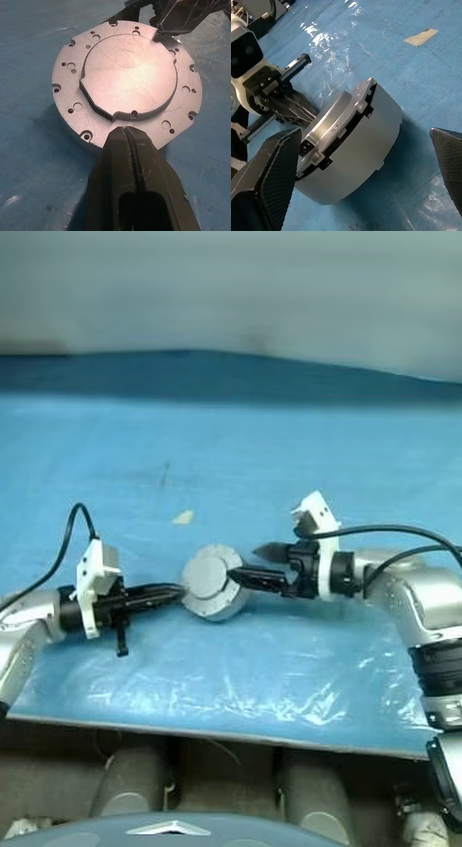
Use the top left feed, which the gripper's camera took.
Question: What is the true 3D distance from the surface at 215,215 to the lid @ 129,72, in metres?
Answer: 0.098 m.

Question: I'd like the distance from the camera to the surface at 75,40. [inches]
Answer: 5.0 in.

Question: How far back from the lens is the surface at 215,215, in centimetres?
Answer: 11.4 cm.

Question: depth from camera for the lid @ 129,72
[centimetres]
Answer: 11.7 cm.

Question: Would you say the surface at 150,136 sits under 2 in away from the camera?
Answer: No.

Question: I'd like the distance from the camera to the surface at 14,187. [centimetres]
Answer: 9.4 cm.

